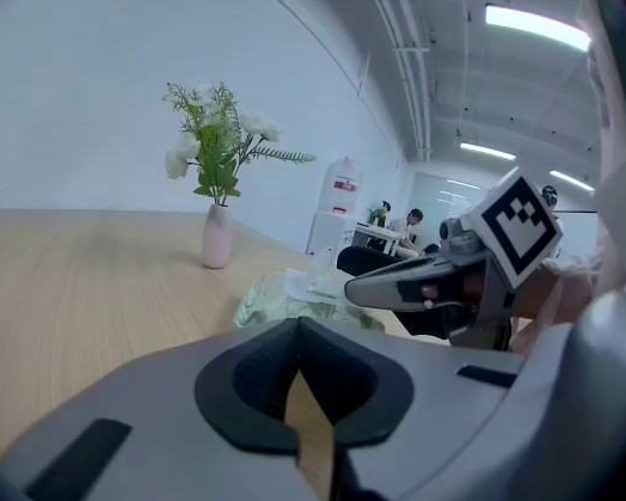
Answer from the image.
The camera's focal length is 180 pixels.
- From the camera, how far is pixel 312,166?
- Roughly 128.4 cm.
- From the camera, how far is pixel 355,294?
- Roughly 17.5 cm.
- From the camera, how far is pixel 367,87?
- Roughly 153.1 cm.
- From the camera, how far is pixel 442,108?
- Roughly 260.2 cm.
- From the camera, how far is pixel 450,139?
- Roughly 328.3 cm.
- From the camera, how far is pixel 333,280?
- Roughly 23.1 cm.
